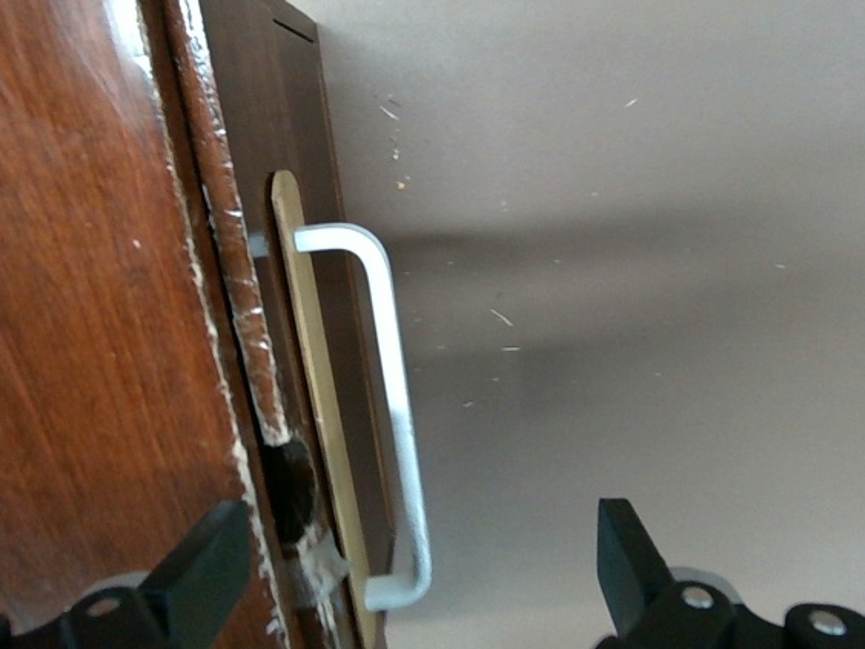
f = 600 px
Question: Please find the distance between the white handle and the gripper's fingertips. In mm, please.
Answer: 105 millimeters.

